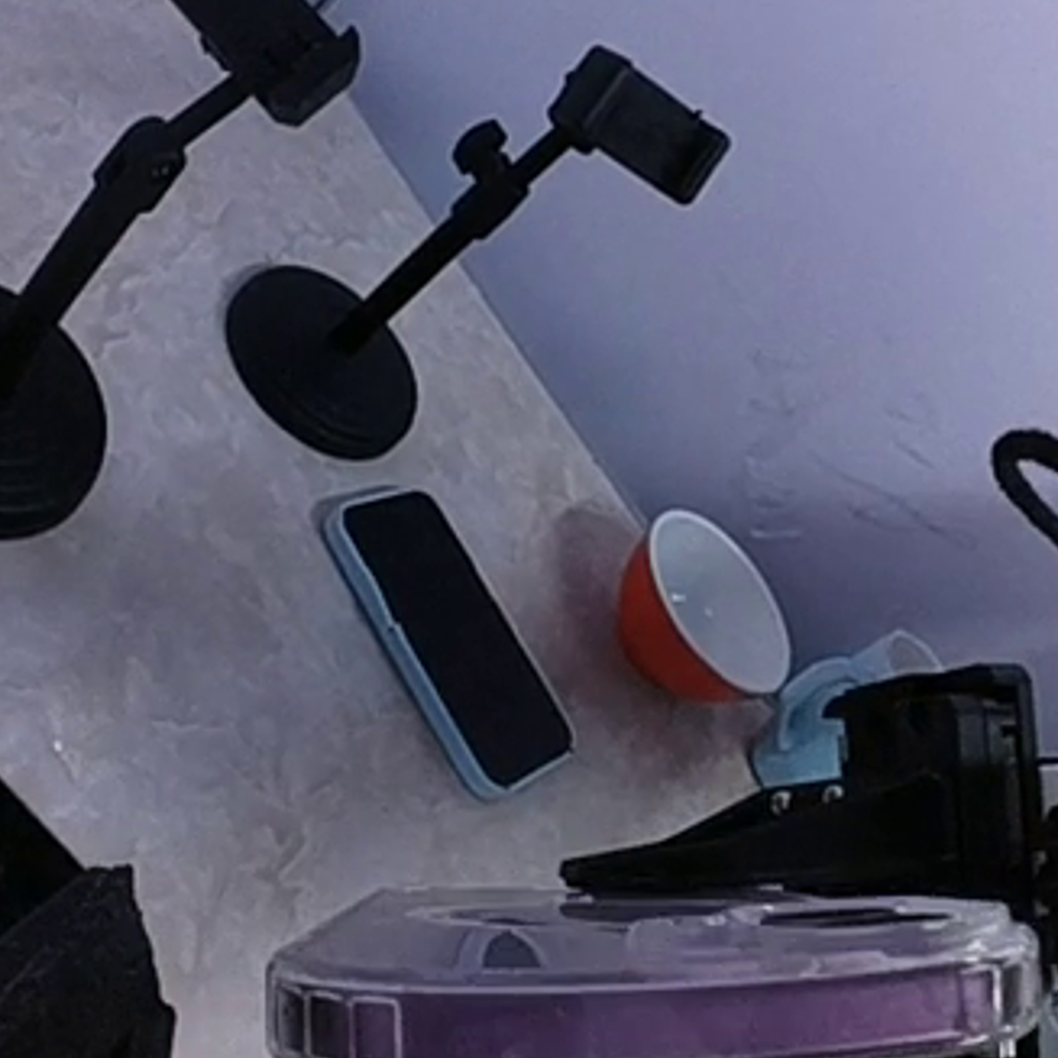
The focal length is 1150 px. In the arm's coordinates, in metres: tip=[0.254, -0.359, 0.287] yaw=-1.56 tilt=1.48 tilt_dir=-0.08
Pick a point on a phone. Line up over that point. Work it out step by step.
Phone: at (493, 710)
Going straight down, the gripper lands at: (635, 936)
Offset right in the image ≈ 0.177 m, after correcting for the viewing angle (in raw pixels, the point is left of the landing spot)
Offset up in the image ≈ 0.280 m
Image right, in the arm's axes = (cos(yaw), sin(yaw)) = (cos(-1.56), sin(-1.56)) = (0.011, -1.000)
Image up, in the arm's axes = (-sin(yaw), cos(yaw)) = (1.000, 0.011)
Move = offset right × image right + offset up × image up = 0.177 × (0.011, -1.000) + 0.280 × (1.000, 0.011) = (0.282, -0.174) m
New position = tip + move = (0.254, -0.359) + (0.282, -0.174) = (0.536, -0.533) m
Length of the move = √(0.282² + (-0.174)²) = 0.331 m
Already lined up (within 0.02 m)? 0.331 ≥ 0.02, so no
